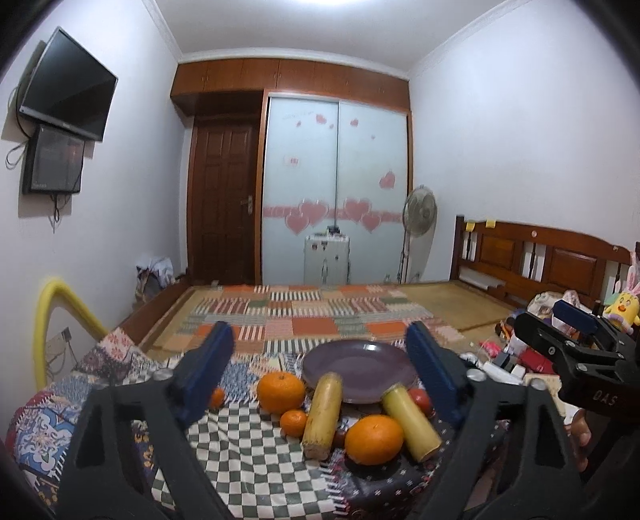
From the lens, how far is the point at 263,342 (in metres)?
0.834

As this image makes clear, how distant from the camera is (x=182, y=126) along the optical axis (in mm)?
2258

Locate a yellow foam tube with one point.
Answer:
(41, 327)

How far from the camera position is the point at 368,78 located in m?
2.089

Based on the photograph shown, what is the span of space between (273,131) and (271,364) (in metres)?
2.204

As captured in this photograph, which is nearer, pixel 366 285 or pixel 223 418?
pixel 223 418

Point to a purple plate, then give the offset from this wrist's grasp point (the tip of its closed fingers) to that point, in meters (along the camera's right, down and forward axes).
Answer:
[358,370], offset (0.063, 0.155, 0.253)

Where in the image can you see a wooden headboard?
(540,256)

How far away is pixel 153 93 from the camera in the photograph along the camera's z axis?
4.569 ft

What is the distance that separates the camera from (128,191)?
1.380 meters

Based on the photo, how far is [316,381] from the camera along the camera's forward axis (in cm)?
34.1

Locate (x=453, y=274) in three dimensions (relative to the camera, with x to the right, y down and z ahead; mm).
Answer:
(1049, 130, 1742)

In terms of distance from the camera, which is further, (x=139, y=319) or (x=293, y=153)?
(x=293, y=153)

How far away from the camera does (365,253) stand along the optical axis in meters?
2.419

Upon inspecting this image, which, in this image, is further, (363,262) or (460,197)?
(363,262)

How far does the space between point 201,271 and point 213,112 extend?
6.353 ft

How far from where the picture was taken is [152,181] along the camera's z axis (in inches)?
70.07

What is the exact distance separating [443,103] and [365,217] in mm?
1369

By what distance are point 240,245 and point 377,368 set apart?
2.622 meters

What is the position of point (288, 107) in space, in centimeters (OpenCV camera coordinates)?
(-31.7, -145.8, 205.6)
